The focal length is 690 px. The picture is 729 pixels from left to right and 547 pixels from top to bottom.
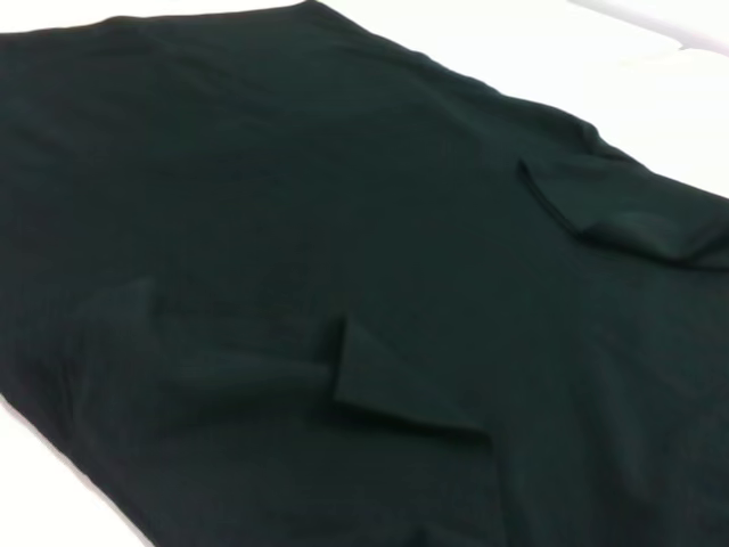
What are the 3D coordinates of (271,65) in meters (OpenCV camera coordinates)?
(-0.075, -0.188, 0.617)

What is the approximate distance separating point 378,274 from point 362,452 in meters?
0.125

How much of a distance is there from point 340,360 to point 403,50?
461mm

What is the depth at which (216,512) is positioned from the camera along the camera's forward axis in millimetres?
246

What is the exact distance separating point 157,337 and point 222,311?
38 mm

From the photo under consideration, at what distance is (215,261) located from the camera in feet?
1.212

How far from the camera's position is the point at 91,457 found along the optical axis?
26.0 cm

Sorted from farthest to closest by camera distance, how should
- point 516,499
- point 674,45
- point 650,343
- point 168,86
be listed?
point 674,45 > point 168,86 > point 650,343 > point 516,499

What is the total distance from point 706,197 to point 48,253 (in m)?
0.421

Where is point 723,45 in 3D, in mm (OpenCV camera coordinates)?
(458, -290, 873)

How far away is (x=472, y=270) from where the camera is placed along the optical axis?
393 millimetres

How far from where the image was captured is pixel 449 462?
0.278 metres

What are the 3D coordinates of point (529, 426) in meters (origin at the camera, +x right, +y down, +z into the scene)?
(0.074, 0.064, 0.300)

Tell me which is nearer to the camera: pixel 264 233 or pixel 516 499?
pixel 516 499

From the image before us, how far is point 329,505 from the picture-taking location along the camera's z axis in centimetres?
25.5

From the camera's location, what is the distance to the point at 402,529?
250 mm

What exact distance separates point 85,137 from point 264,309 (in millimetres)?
211

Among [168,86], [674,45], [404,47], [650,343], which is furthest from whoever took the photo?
[674,45]

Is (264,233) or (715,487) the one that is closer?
(715,487)

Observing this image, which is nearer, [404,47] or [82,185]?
[82,185]

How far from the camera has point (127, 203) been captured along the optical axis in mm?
405

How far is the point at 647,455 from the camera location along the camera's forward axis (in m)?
0.294

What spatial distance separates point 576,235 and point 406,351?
16.9cm
